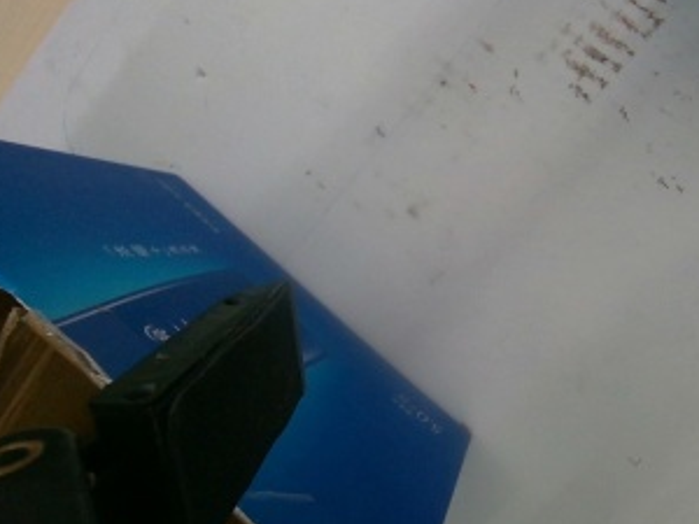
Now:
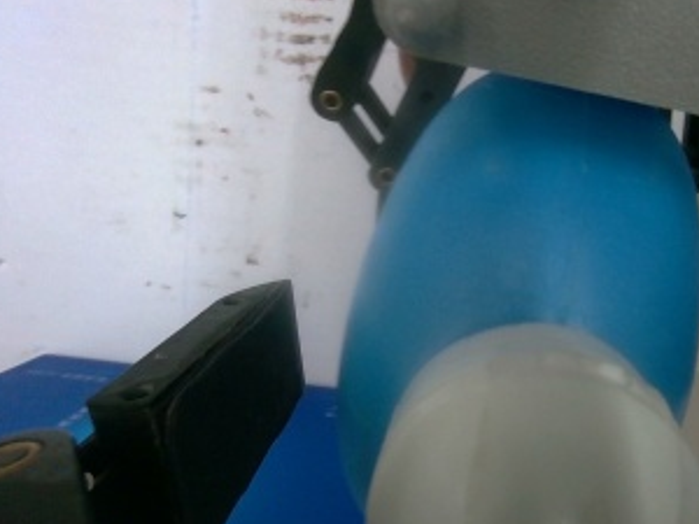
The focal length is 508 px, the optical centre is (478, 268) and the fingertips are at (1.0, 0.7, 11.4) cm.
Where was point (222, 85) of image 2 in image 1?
[498, 49]
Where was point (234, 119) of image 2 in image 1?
[487, 83]
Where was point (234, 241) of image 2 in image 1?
[410, 184]
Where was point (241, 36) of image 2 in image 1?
[544, 19]
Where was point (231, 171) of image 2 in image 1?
[453, 124]
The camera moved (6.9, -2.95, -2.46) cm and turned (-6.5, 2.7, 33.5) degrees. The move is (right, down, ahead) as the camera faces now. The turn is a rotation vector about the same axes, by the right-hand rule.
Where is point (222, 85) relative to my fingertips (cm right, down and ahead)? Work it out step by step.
Same point in image 1: (498, 49)
Lens distortion: small
With the camera's turn undone = (498, 49) rotated by (6.5, -2.7, -33.5) degrees = (327, 13)
Shift in x = 327 - 222 = 105 px
Pixels from centre = 327 - 478 = -151 px
Depth = (focal length * move right - pixels from centre * move ahead) / shift = (508 * 6.9 - (-151) * (-2.46)) / 105 = (3505.2 - 371.46) / 105 = 3133.74 / 105 = 29.8 cm
Right of the camera ~ -15.1 cm
Down from the camera ~ -10.9 cm
From the fingertips = (right, down, depth) - fingertips = (-15.1, -10.9, 29.8) - (1.0, 0.7, 11.4) = (-16.1, -11.6, 18.4) cm
Between the fingers? no
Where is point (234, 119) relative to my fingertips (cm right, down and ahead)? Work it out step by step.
Same point in image 1: (487, 83)
Lens distortion: small
With the camera's turn undone = (487, 83) rotated by (6.5, -2.7, -33.5) degrees = (338, 51)
Shift in x = 338 - 234 = 104 px
Pixels from centre = 338 - 478 = -140 px
Depth = (focal length * move right - pixels from centre * move ahead) / shift = (508 * 6.9 - (-140) * (-2.46)) / 104 = (3505.2 - 344.4) / 104 = 3160.8 / 104 = 30.4 cm
Right of the camera ~ -14.8 cm
Down from the camera ~ -9.0 cm
From the fingertips = (right, down, depth) - fingertips = (-14.8, -9.0, 30.4) - (1.0, 0.7, 11.4) = (-15.8, -9.7, 19.0) cm
Between the fingers? no
